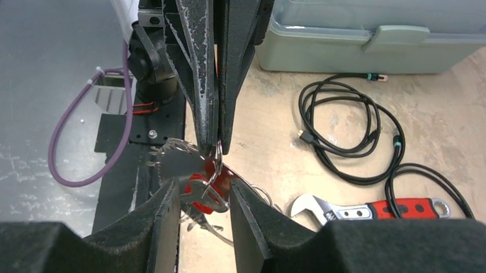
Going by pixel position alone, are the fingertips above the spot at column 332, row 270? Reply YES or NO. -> YES
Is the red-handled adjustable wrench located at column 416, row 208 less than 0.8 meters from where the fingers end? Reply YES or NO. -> YES
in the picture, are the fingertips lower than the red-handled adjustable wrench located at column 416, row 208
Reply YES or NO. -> NO
